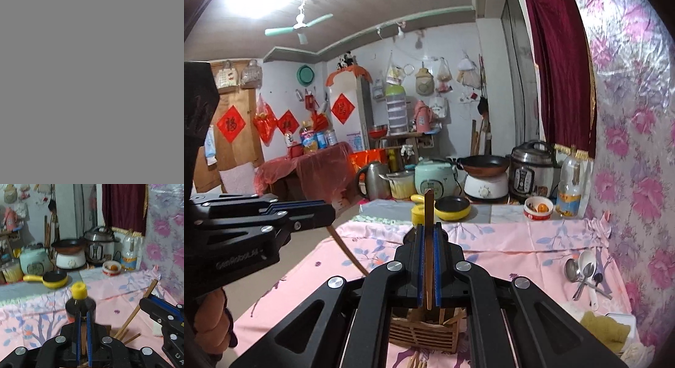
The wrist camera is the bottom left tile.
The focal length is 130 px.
What would you say the width of the yellow cap at pixel (80,296) is? Measure in m. Number only.
0.034
